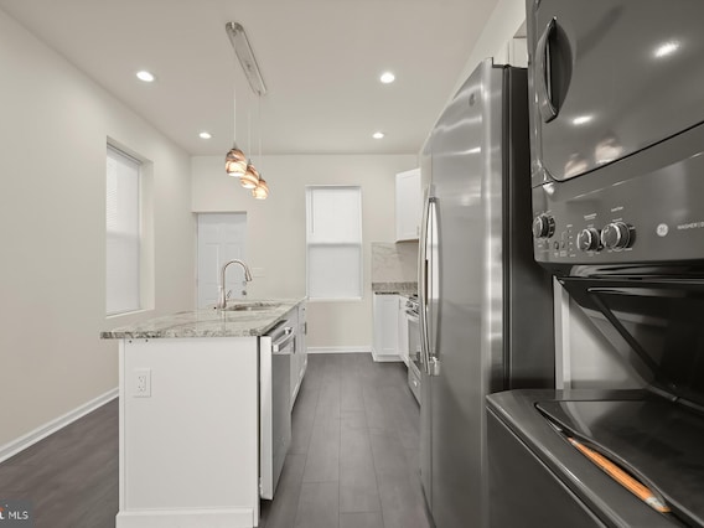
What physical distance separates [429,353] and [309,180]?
4363 millimetres

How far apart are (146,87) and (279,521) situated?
3.80m

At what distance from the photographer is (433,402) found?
1.60 metres

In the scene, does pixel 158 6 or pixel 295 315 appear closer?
pixel 158 6

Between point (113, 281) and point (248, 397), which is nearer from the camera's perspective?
point (248, 397)

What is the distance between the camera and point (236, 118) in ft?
13.7

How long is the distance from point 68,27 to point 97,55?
0.33 metres

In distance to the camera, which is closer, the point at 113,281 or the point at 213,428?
the point at 213,428

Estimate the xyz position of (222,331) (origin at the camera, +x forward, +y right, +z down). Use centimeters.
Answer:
(167, -61, 32)

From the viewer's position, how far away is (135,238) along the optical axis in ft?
14.0

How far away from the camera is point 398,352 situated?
4658 mm

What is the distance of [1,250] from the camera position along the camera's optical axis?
2.37m

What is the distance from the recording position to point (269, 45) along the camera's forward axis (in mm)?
2825

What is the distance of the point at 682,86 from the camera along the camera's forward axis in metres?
0.50

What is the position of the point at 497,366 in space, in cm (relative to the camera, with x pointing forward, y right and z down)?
(106, 43, 30)

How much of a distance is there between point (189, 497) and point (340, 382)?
2341mm

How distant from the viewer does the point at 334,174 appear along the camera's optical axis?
5483mm

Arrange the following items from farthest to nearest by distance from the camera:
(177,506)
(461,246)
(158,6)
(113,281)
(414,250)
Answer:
(414,250)
(113,281)
(158,6)
(177,506)
(461,246)

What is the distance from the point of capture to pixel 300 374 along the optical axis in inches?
135

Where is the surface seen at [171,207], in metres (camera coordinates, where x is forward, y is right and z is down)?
(4.89, -2.48, -0.77)

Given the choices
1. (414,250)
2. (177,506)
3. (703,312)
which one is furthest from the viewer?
(414,250)

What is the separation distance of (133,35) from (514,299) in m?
3.25

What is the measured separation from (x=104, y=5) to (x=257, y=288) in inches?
146
